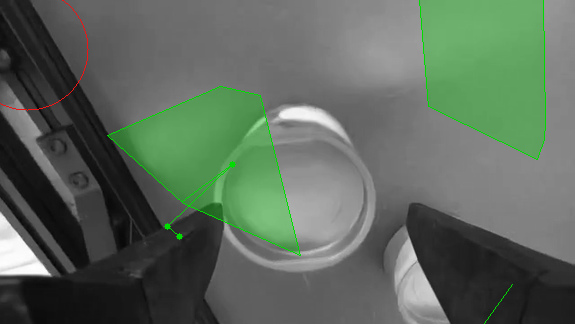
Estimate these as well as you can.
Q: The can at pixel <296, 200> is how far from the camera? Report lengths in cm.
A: 12.5
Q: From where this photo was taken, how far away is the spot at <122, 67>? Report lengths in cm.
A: 16.3
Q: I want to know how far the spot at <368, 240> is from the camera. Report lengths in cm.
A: 20.2
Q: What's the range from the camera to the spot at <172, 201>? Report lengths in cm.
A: 19.5
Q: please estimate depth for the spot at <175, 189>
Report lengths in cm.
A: 19.2
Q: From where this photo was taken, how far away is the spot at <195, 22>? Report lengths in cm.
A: 15.3
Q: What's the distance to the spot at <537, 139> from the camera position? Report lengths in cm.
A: 17.0
